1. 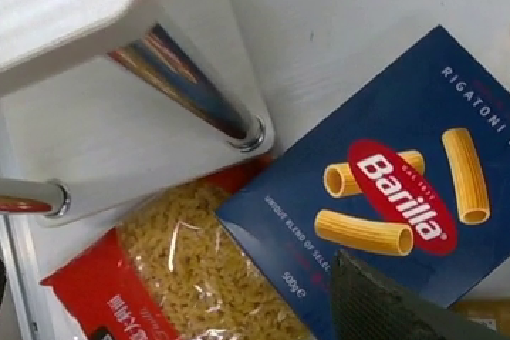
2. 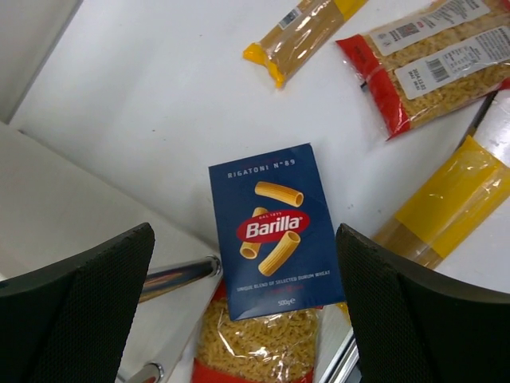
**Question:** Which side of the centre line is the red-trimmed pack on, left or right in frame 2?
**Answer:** Right.

